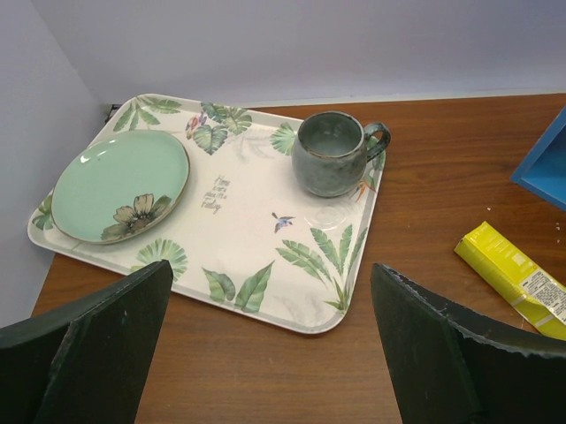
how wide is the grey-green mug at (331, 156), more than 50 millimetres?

yes

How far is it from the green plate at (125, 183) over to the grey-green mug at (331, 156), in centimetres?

approximately 30.3 centimetres

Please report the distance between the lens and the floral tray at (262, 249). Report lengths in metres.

approximately 0.435 metres

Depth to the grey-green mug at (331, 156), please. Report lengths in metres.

approximately 0.394 metres

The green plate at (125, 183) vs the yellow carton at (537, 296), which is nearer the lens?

the yellow carton

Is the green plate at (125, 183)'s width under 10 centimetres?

no

